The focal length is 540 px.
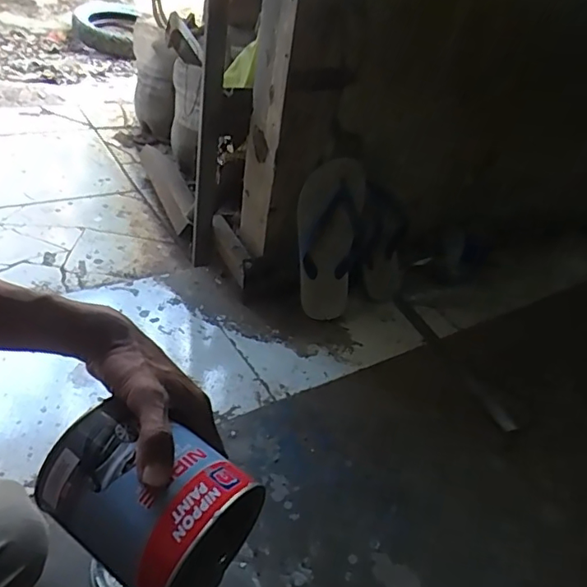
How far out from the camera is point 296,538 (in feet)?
2.060

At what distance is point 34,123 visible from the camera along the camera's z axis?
4.993 ft

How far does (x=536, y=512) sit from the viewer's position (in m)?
0.693

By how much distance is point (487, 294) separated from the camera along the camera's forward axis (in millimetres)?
1024

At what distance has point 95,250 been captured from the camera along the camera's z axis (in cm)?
106.1

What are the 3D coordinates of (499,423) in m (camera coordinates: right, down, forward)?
(0.305, 0.193, 0.803)

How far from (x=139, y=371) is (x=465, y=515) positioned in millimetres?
488

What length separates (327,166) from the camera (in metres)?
0.841

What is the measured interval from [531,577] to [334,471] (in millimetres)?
253

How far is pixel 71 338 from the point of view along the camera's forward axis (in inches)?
15.94

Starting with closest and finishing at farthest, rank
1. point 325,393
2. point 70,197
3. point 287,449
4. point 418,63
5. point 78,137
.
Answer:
point 287,449, point 325,393, point 418,63, point 70,197, point 78,137

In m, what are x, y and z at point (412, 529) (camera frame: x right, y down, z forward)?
(0.143, 0.284, 0.653)

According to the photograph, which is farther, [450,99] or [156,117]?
[156,117]

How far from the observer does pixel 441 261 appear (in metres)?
1.069

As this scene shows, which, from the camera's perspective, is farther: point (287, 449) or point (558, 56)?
point (558, 56)

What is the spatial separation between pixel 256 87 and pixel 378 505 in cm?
63.6

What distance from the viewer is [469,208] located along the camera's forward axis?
110.2cm

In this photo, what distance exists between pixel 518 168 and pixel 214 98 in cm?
77.5

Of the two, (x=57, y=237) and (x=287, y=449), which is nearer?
(x=287, y=449)

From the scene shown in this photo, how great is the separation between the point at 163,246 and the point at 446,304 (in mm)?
575

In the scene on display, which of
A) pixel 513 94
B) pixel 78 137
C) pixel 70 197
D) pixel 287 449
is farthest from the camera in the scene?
pixel 78 137

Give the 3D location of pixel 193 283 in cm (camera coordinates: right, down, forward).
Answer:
(-18.2, -1.9, 98.7)

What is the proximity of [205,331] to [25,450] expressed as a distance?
31.5 centimetres
